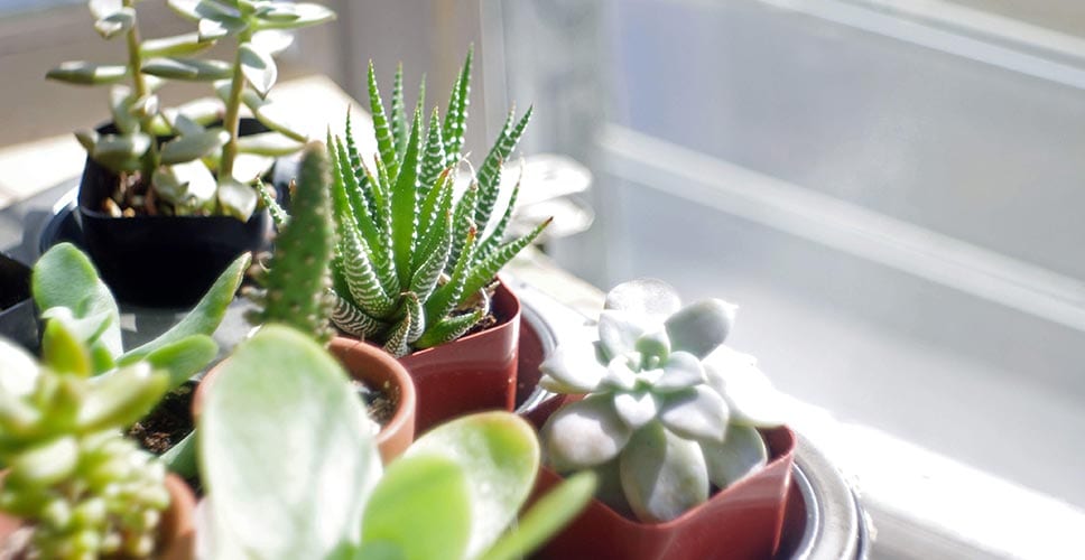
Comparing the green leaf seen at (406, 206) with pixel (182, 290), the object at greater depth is pixel (182, 290).
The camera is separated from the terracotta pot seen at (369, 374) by 50.8 centimetres.
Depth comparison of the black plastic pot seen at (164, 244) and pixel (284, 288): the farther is the black plastic pot seen at (164, 244).
